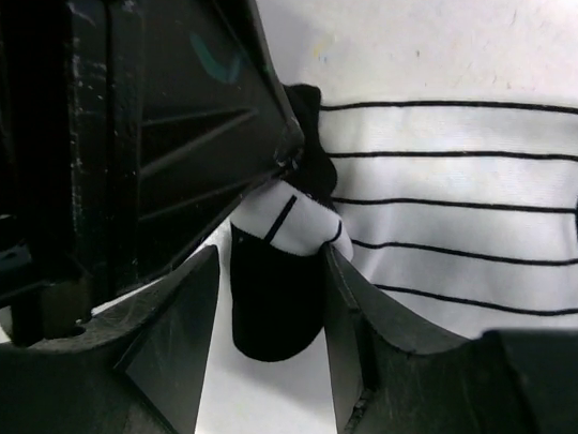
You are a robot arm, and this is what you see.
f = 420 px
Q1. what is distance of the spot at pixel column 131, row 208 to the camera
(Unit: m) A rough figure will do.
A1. The depth is 0.06m.

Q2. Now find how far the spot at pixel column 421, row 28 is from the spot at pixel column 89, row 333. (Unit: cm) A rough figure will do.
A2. They're about 14cm apart.

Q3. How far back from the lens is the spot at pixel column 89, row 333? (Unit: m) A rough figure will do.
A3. The camera is 0.07m from the spot at pixel column 89, row 333.

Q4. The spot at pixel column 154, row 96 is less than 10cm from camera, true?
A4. Yep

